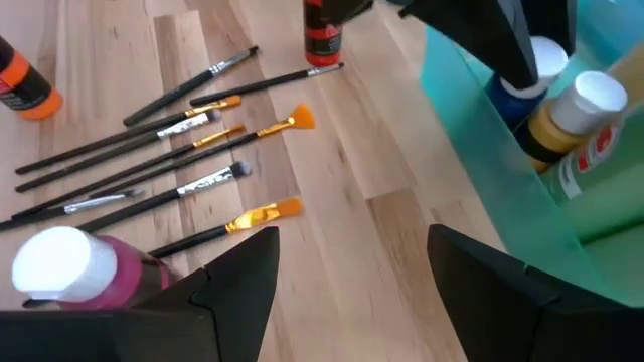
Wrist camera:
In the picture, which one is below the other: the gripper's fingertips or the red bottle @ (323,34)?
the gripper's fingertips
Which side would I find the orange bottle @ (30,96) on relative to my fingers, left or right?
left
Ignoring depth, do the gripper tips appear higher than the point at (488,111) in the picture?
no
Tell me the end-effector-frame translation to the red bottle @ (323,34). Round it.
2 cm to the left / 7 cm up / 20 cm forward
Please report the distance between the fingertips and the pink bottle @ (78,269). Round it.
11 cm
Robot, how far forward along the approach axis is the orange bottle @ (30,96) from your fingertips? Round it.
16 cm
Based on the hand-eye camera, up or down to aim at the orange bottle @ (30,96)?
up
